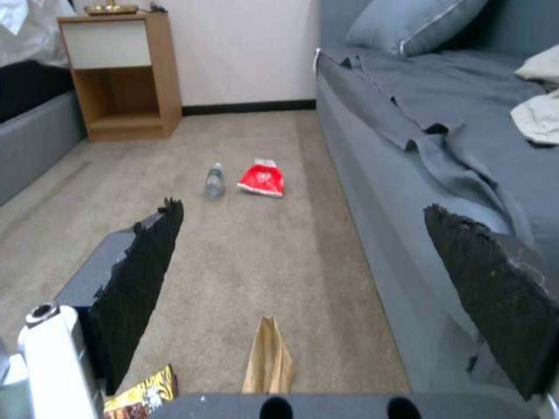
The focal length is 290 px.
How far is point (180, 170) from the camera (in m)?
1.201
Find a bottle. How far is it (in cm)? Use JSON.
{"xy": [214, 181], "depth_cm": 99.2}
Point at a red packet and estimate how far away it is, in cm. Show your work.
Pixel: (262, 179)
Opposite edges: (244, 173), (283, 180)
Size in the image = √((283 - 244)² + (180 - 173)²) = 40 px
Physical size ≈ 14.4 cm
Distance from the camera = focal length · physical size / size in the image = 290 · 14.4 / 40 = 104.4 cm
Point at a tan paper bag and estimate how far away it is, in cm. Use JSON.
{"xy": [271, 370], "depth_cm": 50.7}
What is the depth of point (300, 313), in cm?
63.3
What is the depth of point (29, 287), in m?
0.719
